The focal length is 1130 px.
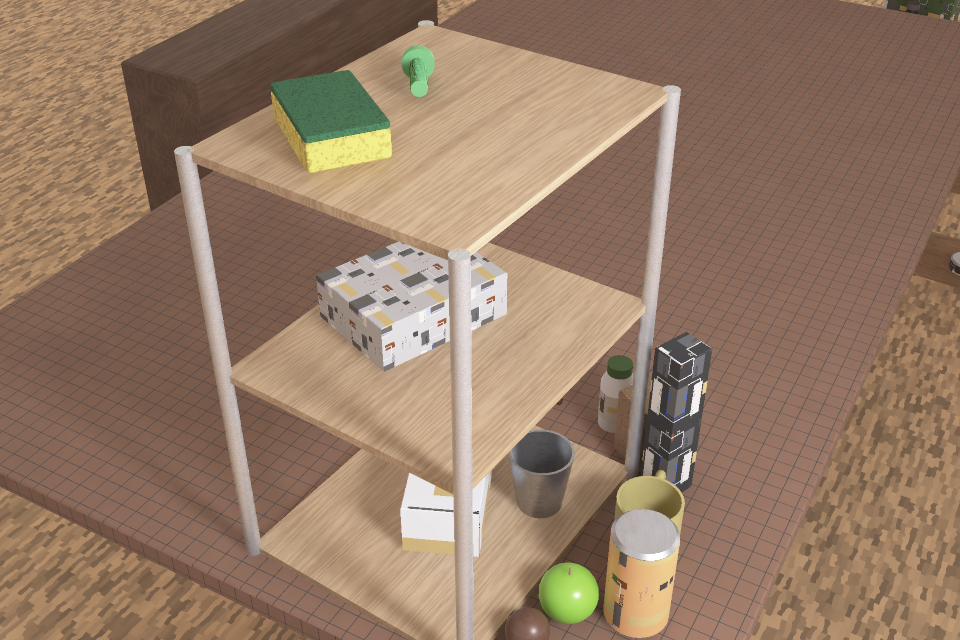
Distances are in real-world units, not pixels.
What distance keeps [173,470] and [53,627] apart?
96.4cm

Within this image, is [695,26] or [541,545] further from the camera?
[695,26]

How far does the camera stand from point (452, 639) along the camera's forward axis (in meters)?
1.11

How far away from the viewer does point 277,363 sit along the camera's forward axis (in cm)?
108.7

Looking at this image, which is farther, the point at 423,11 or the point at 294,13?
the point at 423,11

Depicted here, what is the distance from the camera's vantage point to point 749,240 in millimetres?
1722

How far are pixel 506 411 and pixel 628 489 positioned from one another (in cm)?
23.5

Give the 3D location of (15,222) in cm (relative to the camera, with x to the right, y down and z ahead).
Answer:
(-133.5, -28.0, 324.4)

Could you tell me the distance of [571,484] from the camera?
1288mm

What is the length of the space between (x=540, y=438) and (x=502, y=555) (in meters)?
0.14

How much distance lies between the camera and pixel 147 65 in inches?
84.48

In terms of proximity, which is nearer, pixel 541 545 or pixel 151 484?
pixel 541 545

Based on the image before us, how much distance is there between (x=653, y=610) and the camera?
109.9cm

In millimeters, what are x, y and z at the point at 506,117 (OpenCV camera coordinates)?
(23, -176, 983)

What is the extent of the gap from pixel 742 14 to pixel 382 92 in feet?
5.41

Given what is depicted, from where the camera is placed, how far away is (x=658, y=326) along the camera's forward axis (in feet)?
5.07

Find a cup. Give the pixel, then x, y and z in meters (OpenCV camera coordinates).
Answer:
(541,458), at (0.069, 0.155, 1.265)

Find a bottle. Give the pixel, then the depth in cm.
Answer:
(611, 390), 133.5 cm

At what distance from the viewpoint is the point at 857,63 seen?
88.65 inches
